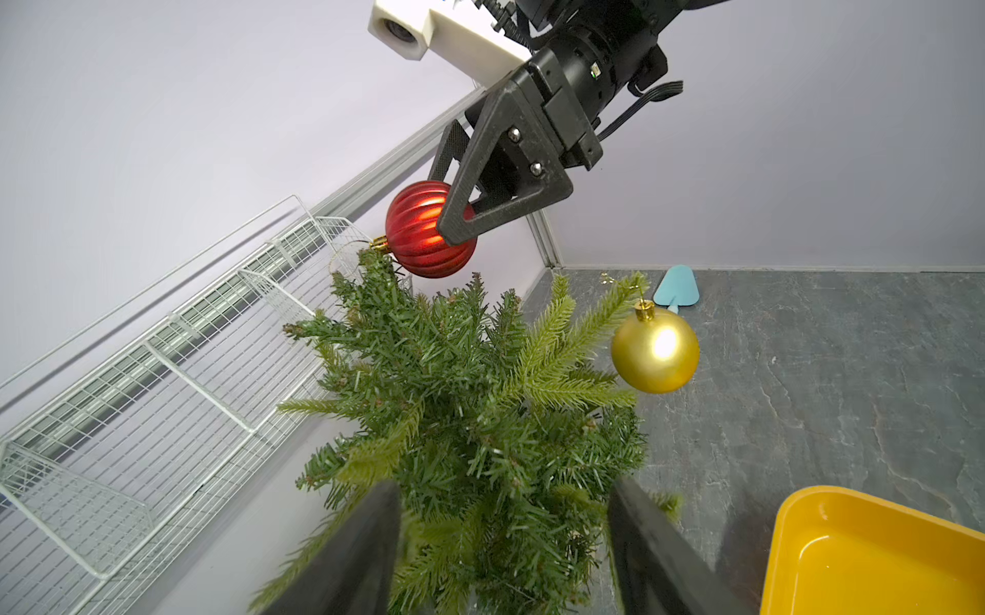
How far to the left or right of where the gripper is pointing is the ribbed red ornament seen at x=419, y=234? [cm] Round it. 4 left
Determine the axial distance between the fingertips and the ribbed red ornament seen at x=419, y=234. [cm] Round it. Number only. 12
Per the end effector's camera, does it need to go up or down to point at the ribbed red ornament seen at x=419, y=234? up
